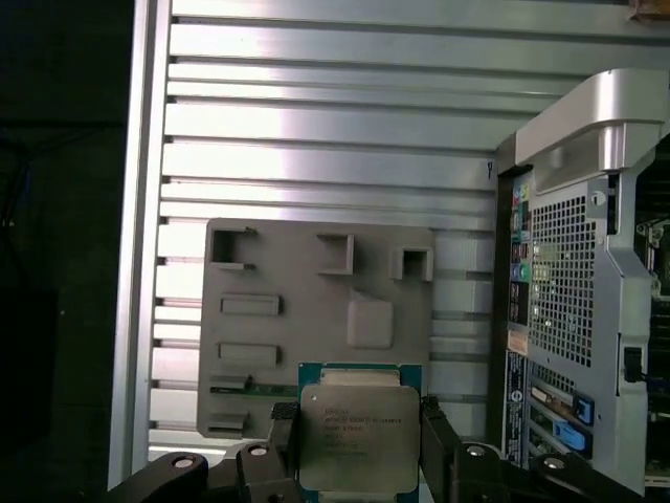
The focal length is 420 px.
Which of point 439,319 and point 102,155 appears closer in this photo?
point 439,319

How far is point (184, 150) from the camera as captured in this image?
0.407m

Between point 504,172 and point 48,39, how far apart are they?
4.787ft

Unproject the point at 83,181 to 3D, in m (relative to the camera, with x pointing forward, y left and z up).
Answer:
(1.252, 0.759, 0.225)

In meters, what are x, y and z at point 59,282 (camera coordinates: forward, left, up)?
(1.248, 0.830, -0.080)

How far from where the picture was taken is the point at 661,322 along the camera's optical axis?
37.8 centimetres

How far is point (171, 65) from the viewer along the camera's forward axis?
40.9 centimetres

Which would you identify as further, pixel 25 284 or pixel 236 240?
pixel 25 284

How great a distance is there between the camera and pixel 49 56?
1.247 meters

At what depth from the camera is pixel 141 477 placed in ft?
0.318

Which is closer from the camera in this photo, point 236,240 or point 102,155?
point 236,240

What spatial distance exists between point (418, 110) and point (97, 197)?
116.1 centimetres

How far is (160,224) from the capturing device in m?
0.408

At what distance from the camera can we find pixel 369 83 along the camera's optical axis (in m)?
0.408

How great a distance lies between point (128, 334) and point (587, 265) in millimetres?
395

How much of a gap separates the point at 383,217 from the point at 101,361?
1174 mm

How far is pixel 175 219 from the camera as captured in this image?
1.347ft
